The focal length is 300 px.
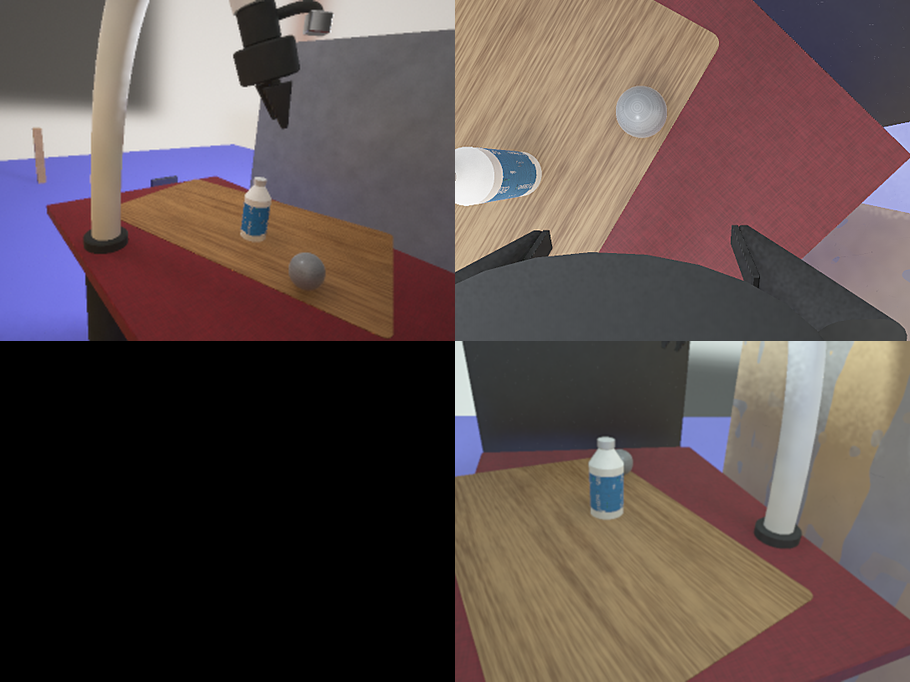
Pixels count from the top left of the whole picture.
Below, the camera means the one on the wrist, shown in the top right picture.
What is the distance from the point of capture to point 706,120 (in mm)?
415

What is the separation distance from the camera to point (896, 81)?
1.557ft

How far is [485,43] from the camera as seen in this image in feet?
1.37

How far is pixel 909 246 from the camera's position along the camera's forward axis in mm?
512

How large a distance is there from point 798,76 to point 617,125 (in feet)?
0.86

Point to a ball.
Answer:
(641, 111)

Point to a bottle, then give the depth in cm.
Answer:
[480, 175], 30.3 cm

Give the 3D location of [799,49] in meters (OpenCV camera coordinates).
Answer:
(0.161, -0.166, 0.411)

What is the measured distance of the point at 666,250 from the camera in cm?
41.8

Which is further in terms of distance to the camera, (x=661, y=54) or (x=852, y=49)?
(x=852, y=49)

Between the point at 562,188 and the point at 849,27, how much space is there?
0.50 m

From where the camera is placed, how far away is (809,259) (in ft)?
2.31

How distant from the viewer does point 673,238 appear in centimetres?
41.8

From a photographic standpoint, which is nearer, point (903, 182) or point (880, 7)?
point (880, 7)

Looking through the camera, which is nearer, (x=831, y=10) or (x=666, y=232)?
(x=666, y=232)

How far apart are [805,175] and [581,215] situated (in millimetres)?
317

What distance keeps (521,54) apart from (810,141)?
16.88 inches

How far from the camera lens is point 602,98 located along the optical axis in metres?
0.42

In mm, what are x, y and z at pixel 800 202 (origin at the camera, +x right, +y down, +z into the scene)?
(161, 44, 414)
